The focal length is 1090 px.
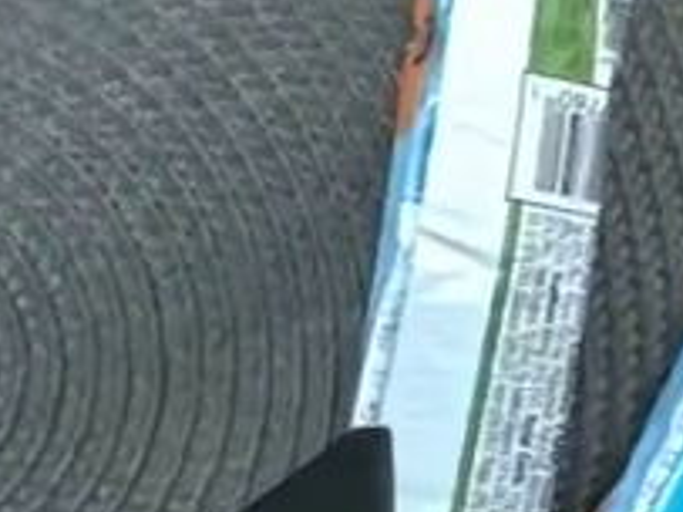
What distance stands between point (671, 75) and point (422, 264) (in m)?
0.059

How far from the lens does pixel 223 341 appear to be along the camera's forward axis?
17.8 centimetres

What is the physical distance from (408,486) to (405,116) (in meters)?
0.057

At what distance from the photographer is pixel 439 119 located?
158mm

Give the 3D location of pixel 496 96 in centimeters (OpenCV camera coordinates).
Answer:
(2.3, -2.4, 16.0)

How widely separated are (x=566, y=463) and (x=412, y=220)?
51mm

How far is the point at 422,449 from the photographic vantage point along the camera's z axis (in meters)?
0.160

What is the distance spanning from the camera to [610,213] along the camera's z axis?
0.180m

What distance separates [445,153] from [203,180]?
42 millimetres

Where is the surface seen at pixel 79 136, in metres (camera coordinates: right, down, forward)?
(-0.041, -0.019, 0.179)

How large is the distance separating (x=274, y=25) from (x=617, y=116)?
5.9 cm

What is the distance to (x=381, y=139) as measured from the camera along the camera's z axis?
18.0cm

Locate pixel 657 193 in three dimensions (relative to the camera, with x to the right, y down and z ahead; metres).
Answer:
(0.054, -0.011, 0.180)

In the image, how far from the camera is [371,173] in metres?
0.180

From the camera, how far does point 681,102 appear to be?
181 millimetres

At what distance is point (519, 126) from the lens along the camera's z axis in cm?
16.1

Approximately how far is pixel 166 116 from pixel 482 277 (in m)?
0.058

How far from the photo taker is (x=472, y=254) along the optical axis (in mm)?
159
